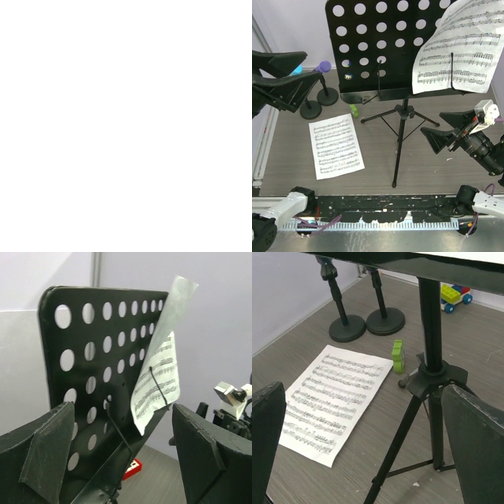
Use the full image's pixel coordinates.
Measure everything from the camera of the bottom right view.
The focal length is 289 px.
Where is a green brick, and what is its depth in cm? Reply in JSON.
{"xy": [397, 356], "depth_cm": 64.3}
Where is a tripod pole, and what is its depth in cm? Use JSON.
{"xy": [431, 319], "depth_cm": 27.0}
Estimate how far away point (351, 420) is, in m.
0.617
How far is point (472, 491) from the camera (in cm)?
10.6
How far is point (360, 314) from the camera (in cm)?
88.2
